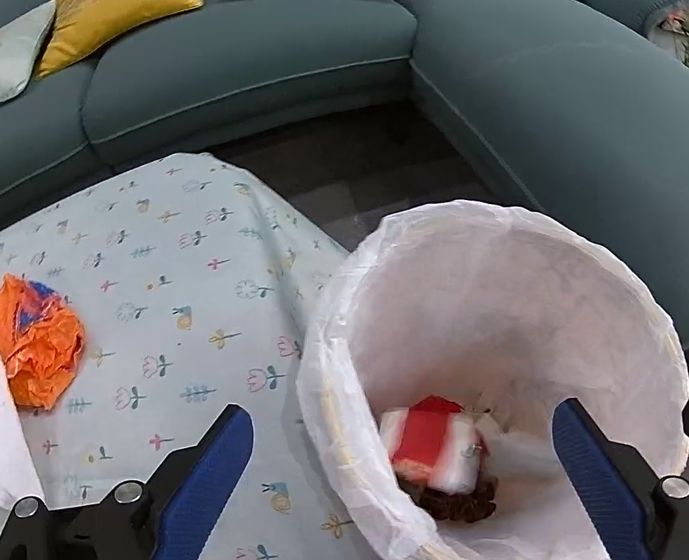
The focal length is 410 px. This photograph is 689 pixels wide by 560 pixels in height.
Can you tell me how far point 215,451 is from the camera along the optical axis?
93 millimetres

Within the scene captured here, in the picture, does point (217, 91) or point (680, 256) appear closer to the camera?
point (680, 256)

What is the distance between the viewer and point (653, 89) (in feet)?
1.72

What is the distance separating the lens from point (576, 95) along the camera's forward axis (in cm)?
50.5

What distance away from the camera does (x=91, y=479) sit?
0.21 m

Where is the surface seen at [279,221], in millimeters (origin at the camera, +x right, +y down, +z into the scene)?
(-63, -55, 390)

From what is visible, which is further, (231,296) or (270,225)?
(270,225)

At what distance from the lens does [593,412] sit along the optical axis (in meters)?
0.29

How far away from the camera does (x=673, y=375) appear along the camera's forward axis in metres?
0.21

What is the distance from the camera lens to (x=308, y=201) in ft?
3.13

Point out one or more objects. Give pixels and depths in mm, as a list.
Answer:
- pale blue floral cloth [184, 282]: 290 mm
- dark brown scrap [461, 500]: 285 mm
- teal sectional sofa [565, 108]: 493 mm
- red-and-white wrapper [431, 439]: 300 mm
- white-lined trash bin [652, 322]: 230 mm

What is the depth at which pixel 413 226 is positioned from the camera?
10.45 inches

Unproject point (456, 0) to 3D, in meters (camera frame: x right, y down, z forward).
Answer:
(0.228, -0.632, 0.746)

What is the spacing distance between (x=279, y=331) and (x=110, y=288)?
0.15 m

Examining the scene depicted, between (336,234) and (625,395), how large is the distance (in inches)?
28.09

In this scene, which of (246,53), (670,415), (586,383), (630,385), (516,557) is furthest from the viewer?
(246,53)

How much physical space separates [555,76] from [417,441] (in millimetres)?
580

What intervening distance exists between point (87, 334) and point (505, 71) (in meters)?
0.66
